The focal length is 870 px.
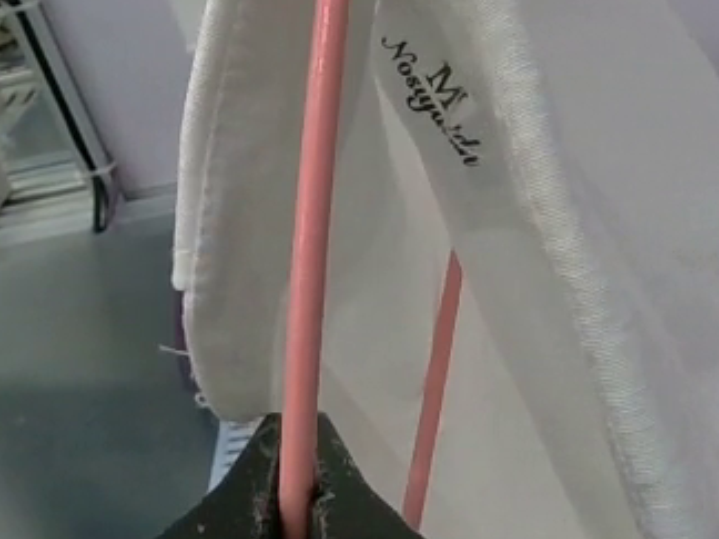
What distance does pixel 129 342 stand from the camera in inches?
27.64

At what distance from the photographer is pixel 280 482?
0.111m

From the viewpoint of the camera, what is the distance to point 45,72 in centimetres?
80.8

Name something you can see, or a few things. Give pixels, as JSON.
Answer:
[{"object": "thin pink hanger", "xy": [314, 218]}]

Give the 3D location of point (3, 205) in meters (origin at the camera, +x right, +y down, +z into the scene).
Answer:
(-0.402, -0.073, 0.965)

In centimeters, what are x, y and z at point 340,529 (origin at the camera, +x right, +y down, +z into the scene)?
(-0.2, 2.9, 9.5)

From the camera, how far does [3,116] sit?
1.170 meters

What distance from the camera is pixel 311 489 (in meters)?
0.109

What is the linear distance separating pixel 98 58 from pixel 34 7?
0.234 feet

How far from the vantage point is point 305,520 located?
0.102 m

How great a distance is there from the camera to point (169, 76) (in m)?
0.827

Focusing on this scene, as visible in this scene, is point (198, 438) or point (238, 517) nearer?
point (238, 517)

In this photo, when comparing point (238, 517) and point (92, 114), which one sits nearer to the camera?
point (238, 517)

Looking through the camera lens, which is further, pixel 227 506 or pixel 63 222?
pixel 63 222

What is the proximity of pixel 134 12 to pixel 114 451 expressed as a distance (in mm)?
408

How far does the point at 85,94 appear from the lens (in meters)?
0.834

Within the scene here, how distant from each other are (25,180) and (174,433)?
20.40 inches

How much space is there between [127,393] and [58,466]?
0.250ft
